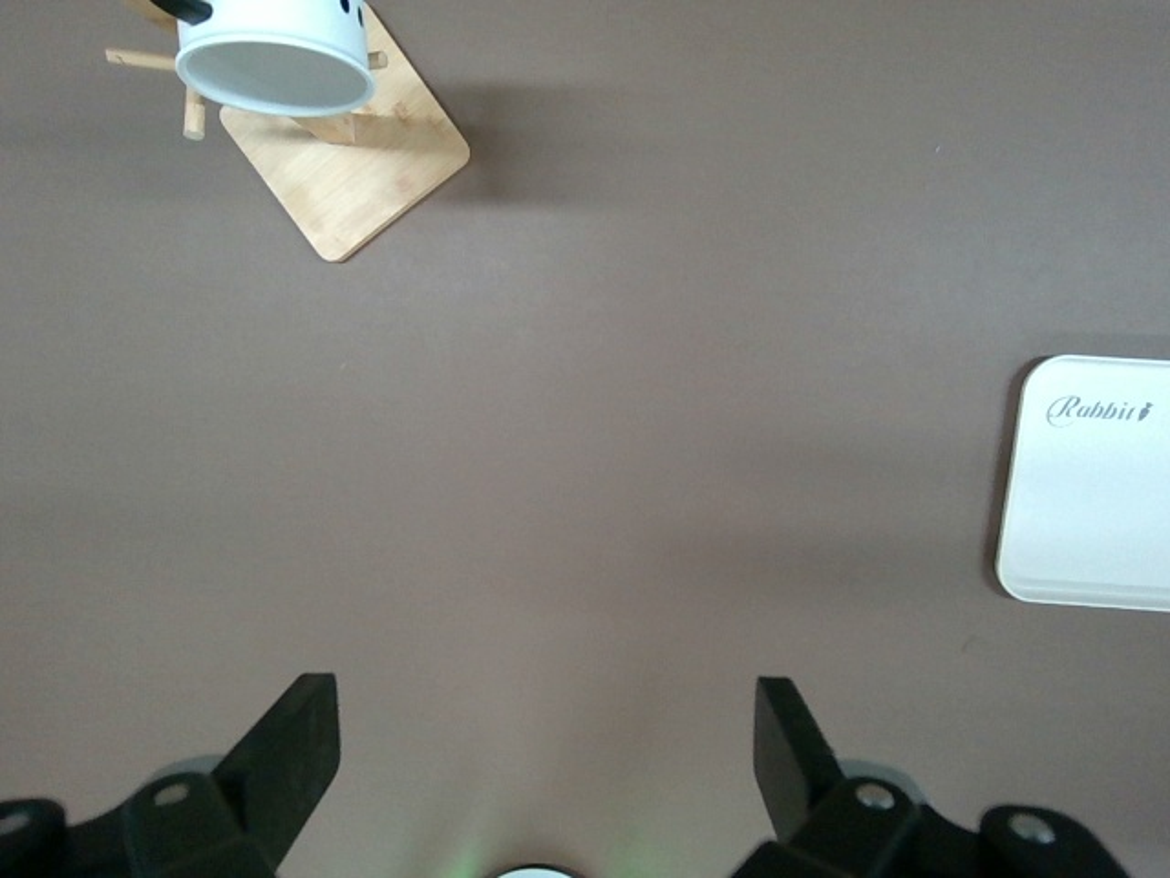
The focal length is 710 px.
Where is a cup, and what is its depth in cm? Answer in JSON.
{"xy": [276, 66], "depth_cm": 35.4}
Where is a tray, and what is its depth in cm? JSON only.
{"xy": [1095, 483], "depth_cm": 62.3}
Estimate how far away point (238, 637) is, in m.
0.678
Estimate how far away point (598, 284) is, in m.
0.616
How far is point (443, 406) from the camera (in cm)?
63.7
